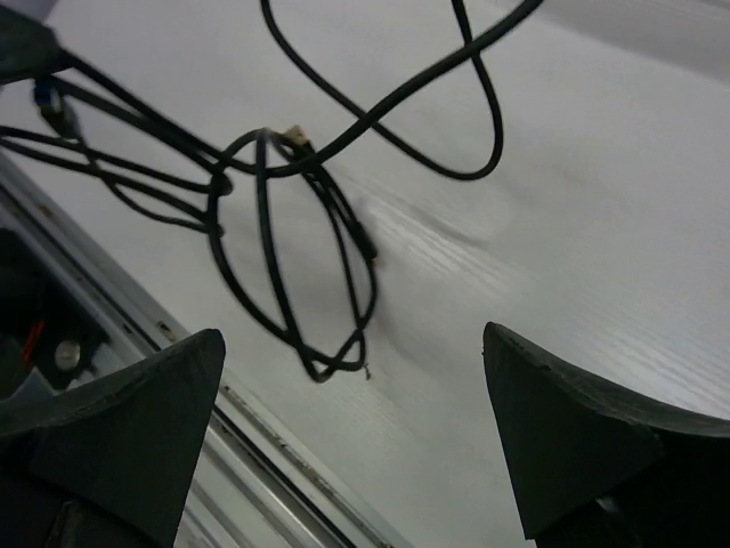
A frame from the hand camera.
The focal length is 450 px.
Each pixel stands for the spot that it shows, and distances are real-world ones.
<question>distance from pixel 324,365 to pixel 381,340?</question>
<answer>4.7 cm</answer>
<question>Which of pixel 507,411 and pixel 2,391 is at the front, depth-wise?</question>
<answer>pixel 507,411</answer>
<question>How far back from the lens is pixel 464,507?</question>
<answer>28.2 cm</answer>
